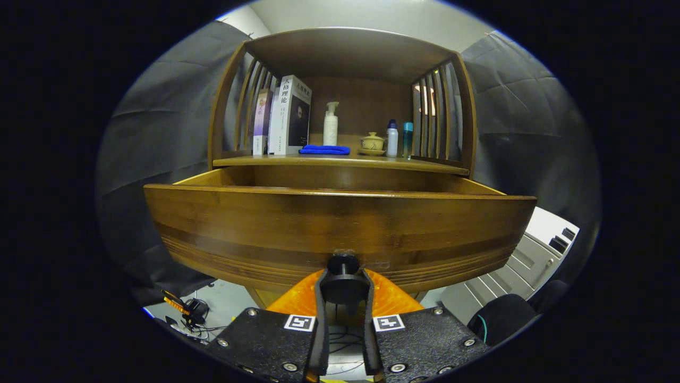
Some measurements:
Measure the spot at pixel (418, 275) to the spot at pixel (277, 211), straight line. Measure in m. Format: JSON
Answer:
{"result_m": 0.157}
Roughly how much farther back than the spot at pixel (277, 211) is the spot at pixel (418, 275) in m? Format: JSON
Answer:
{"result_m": 0.023}
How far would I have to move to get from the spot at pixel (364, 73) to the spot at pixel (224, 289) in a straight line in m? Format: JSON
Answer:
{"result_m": 1.366}
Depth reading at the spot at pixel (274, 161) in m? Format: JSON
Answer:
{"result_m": 0.280}
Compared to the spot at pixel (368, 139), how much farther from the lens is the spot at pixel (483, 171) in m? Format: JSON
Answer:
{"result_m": 0.281}
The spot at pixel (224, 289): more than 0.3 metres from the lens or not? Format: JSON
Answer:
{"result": true}
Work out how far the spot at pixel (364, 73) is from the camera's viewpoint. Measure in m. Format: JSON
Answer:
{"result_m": 0.471}
